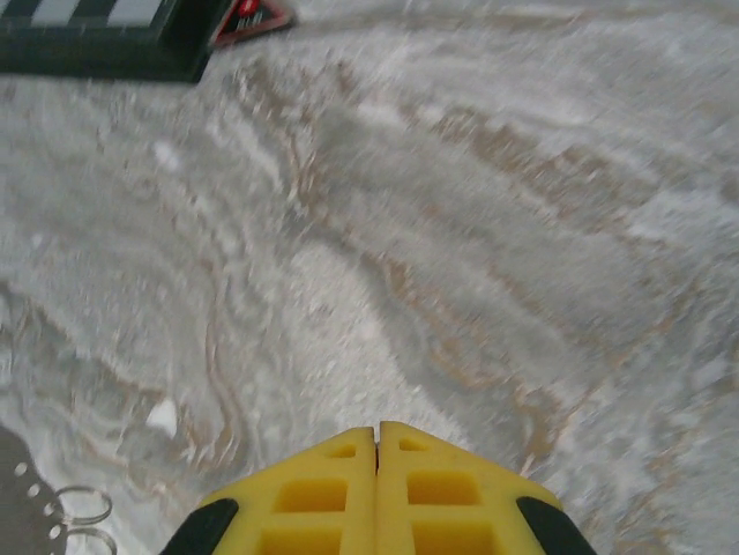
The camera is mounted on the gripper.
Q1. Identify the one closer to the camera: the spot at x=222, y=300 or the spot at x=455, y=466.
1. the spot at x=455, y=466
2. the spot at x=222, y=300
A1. 1.

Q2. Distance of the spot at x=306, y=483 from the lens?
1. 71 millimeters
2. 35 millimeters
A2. 1.

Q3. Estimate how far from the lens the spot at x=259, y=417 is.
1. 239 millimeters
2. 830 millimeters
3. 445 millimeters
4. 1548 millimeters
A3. 1.

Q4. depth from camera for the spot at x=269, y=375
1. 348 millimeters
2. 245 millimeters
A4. 2.

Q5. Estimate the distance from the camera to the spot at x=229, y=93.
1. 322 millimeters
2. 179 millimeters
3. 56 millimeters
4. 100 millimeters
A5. 1.

